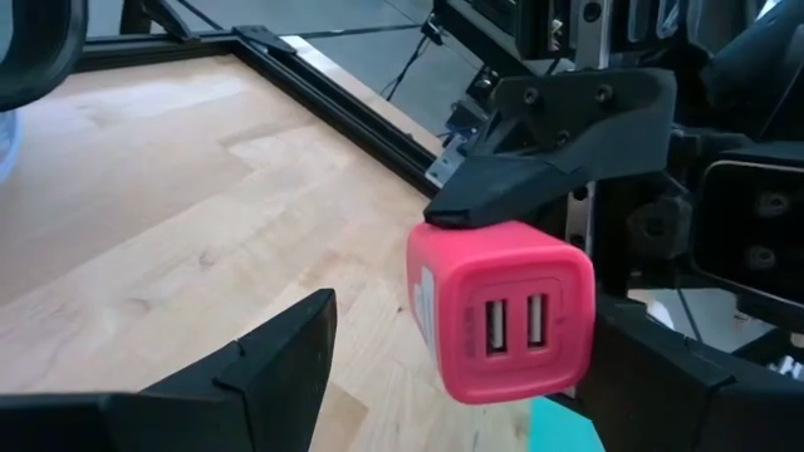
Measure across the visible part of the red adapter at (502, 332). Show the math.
Actual span ≈ 3.9 cm
Edges: (499, 224), (504, 401)
Span in pixels = √((504 − 499)² + (401 − 224)²) = 177 px
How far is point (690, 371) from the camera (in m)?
0.06
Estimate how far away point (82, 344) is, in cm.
20.5
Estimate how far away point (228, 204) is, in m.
0.32
